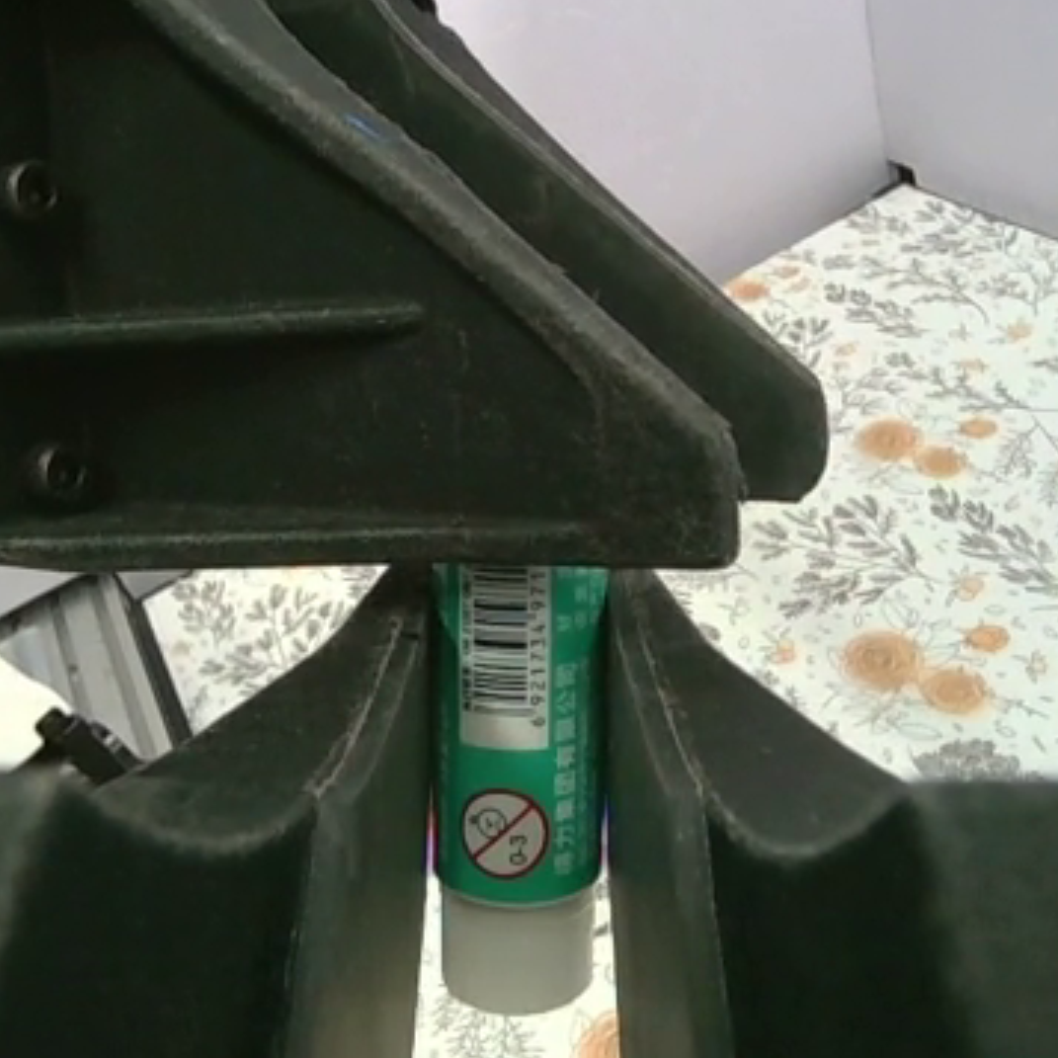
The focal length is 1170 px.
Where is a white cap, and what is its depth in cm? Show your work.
Position in the image: (511, 961)
Opposite edges: (443, 952), (591, 952)
Size in pixels = 591 - 443 = 148 px
True size ≈ 1.6 cm
Distance = focal length · true size / size in pixels = 1170 · 1.6 / 148 = 12.6 cm
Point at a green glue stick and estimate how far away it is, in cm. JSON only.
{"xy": [517, 668], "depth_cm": 11.8}
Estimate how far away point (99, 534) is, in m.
0.12
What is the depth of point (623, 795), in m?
0.11
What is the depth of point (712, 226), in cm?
98.1
